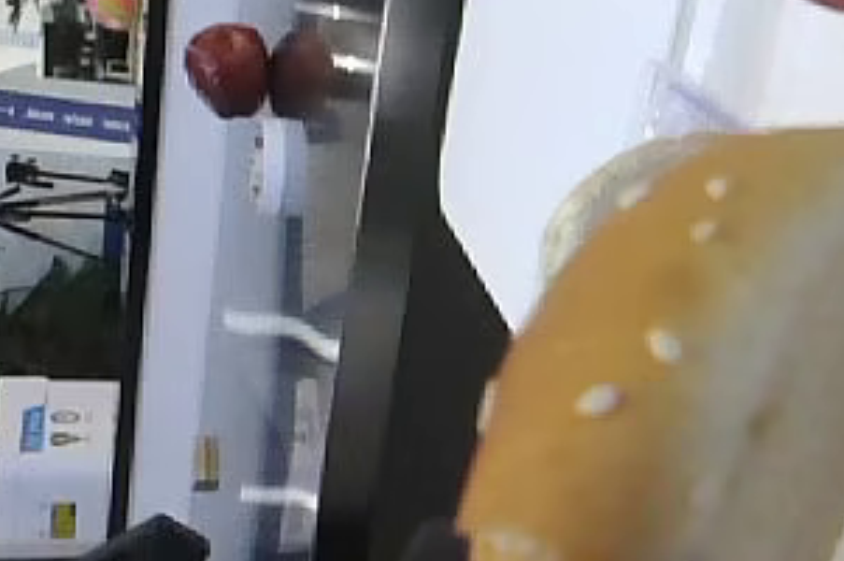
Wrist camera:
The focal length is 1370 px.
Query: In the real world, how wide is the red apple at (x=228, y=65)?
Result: 6.7cm.
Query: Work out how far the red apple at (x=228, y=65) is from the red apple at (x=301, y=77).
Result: 10.6cm.
